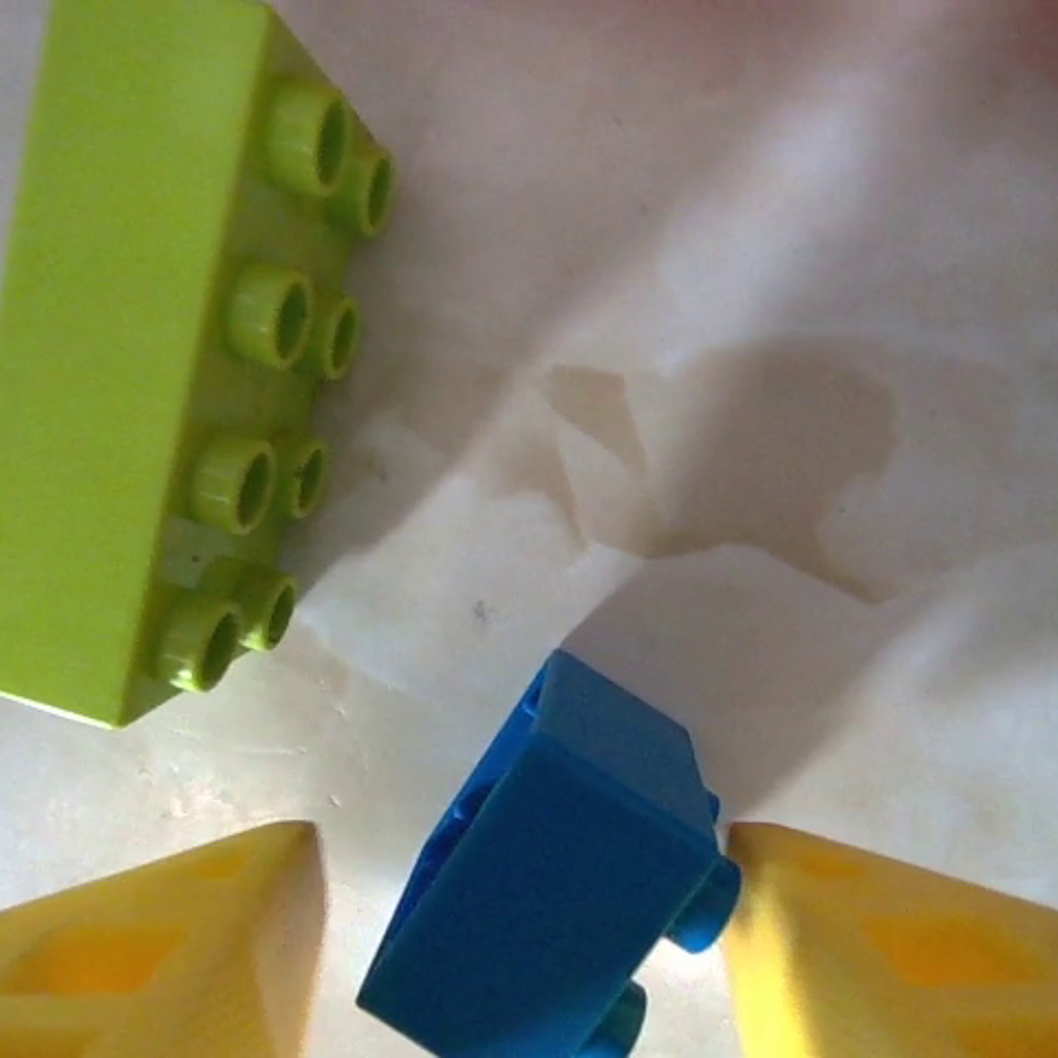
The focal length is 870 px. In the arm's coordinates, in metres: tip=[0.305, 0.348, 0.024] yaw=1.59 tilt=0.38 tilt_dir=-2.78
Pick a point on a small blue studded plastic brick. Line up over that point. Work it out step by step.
Small blue studded plastic brick: pixel (552, 880)
Spot straight below the gripper: (524, 866)
Error right in the picture ~ 0.004 m
Error up in the picture ~ 0.007 m
Picture right, in the arm's axes = (cos(yaw), sin(yaw)) = (cos(1.59), sin(1.59)) = (-0.019, 1.000)
Picture up, in the arm's axes = (-sin(yaw), cos(yaw)) = (-1.000, -0.019)
Move = error right * picture right + error up * picture up = 0.004 * (-0.019, 1.000) + 0.007 * (-1.000, -0.019) = (-0.007, 0.004) m
Target = tip + move = (0.305, 0.348) + (-0.007, 0.004) = (0.298, 0.352) m
Distance to move = sqrt((-0.007)**2 + 0.004**2) = 0.008 m
Already lined up (within 0.02 m)? 0.008 < 0.02, so yes
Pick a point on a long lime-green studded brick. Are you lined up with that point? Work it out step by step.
Long lime-green studded brick: pixel (122, 353)
Spot straight below the gripper: (524, 866)
Error right in the picture ~ -0.032 m
Error up in the picture ~ 0.053 m
Picture right, in the arm's axes = (cos(yaw), sin(yaw)) = (cos(1.59), sin(1.59)) = (-0.019, 1.000)
Picture up, in the arm's axes = (-sin(yaw), cos(yaw)) = (-1.000, -0.019)
Move = error right * picture right + error up * picture up = -0.032 * (-0.019, 1.000) + 0.053 * (-1.000, -0.019) = (-0.052, -0.033) m
Target = tip + move = (0.305, 0.348) + (-0.052, -0.033) = (0.253, 0.315) m
Distance to move = sqrt((-0.052)**2 + (-0.033)**2) = 0.062 m
Lined up (within 0.02 m)? 0.062 >= 0.02, so no
